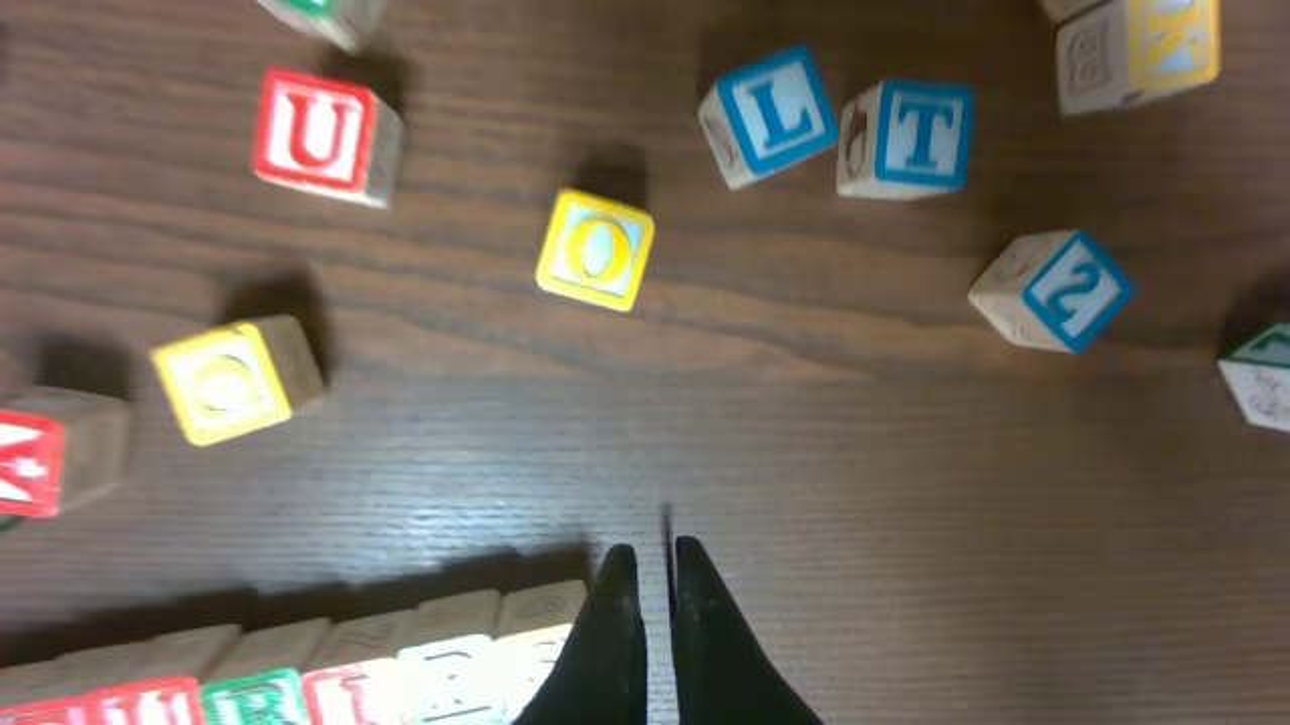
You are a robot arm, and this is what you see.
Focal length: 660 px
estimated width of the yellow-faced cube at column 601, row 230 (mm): 30
